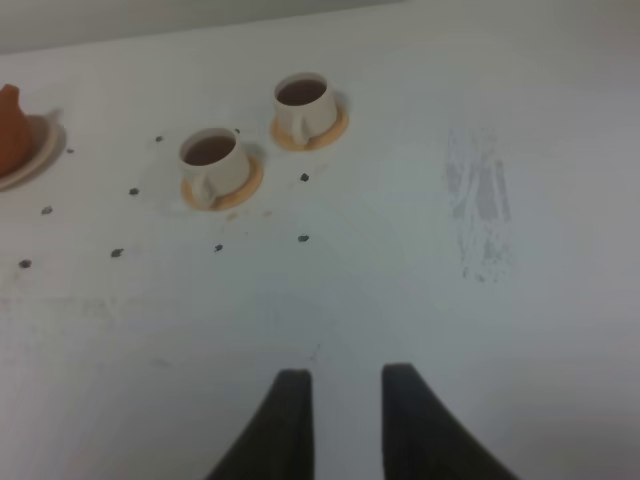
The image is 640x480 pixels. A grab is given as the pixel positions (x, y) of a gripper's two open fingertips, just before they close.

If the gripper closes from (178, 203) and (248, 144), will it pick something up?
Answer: Yes

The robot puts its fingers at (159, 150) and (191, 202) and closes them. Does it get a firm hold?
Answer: No

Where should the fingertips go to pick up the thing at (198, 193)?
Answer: [[176, 188], [259, 155]]

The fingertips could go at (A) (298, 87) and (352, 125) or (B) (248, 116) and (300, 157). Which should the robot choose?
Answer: A

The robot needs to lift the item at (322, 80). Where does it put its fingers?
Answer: [[266, 125], [347, 104]]

